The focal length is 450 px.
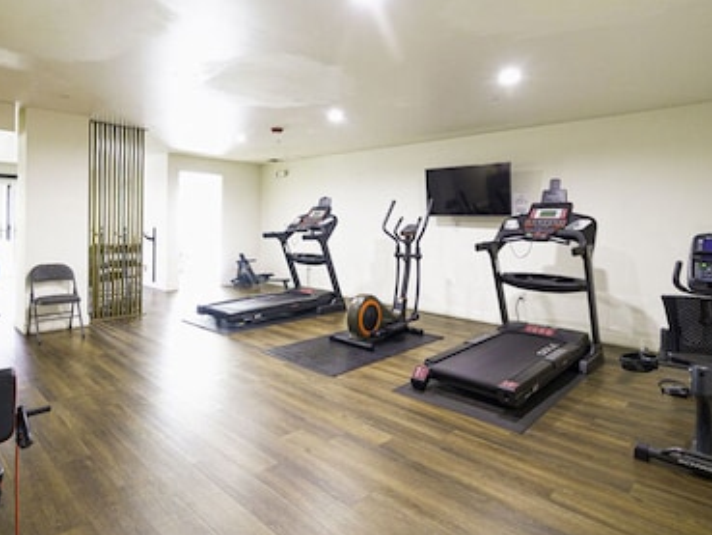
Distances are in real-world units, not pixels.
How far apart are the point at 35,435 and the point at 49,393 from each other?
2.34 ft

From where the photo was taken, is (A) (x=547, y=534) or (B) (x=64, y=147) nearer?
(A) (x=547, y=534)

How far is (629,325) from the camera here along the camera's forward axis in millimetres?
5909

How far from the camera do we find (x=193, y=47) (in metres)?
2.98

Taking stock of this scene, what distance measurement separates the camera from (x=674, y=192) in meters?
5.53

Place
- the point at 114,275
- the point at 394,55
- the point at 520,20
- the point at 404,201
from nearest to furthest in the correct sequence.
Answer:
the point at 520,20, the point at 394,55, the point at 114,275, the point at 404,201

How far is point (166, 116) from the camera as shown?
5074 millimetres

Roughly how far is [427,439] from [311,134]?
15.0ft

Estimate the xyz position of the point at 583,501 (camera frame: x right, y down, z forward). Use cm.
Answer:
(108, 114, 273)

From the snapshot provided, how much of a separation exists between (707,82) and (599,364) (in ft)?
8.97

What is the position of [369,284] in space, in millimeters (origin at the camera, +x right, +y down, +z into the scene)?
(99, 226, 8099)

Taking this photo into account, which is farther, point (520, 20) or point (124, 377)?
point (124, 377)

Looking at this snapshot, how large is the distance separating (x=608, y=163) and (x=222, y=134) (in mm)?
4928

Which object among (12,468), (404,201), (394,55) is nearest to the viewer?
(12,468)

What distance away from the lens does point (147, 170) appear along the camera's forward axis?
8016 mm

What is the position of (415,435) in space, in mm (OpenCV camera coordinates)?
(323, 1064, 3255)

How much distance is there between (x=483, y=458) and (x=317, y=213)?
4196mm

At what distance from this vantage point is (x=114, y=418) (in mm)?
3051

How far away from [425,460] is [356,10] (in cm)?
272

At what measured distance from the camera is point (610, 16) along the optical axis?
9.63 ft

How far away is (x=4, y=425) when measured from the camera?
1322mm

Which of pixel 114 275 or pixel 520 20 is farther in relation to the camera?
pixel 114 275

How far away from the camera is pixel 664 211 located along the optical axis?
5.61m
